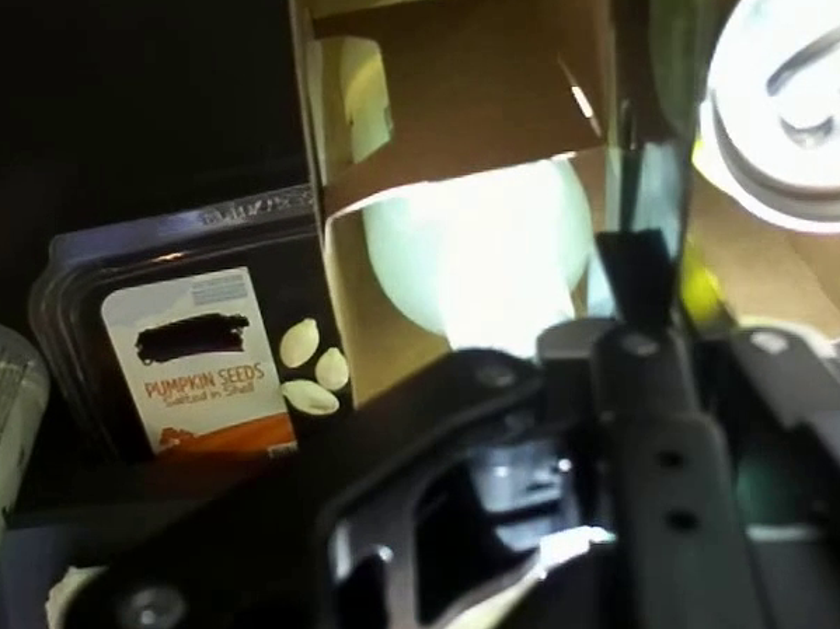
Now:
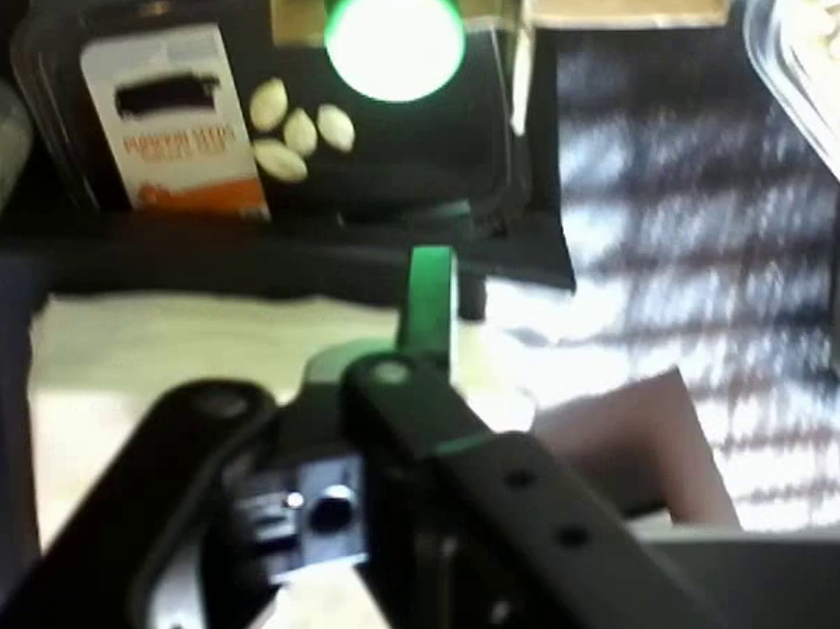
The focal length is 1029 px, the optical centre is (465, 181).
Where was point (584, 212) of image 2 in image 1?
hidden
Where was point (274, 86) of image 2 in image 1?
[305, 324]
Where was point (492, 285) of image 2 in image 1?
hidden
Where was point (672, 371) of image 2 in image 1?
hidden
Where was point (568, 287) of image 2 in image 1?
hidden
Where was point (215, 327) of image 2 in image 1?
hidden
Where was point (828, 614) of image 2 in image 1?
on the gripper
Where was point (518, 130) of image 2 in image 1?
hidden
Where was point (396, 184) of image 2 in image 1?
hidden
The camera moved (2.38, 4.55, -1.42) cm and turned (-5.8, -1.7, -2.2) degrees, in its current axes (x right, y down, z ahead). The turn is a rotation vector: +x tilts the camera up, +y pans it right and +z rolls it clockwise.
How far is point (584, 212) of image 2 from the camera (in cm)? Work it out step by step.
Same point in image 1: hidden, so can't triangulate
Depth by eye ~ 41.9 cm
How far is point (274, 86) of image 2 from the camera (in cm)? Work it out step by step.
Same point in image 1: (305, 324)
Lens distortion: small
With the camera's turn undone = (305, 324) rotated by (5.8, 1.7, 2.2) degrees = (334, 213)
Disparity in y = 213 - 86 = 127 px
Pixels from centre = 213 - 181 = 32 px
Depth = (focal length * move down - pixels from centre * move ahead) / disparity = (1029 * 4.55 - 32 * (-1.42)) / 127 = (4681.95 - (-45.44)) / 127 = 4727.39 / 127 = 37.2 cm
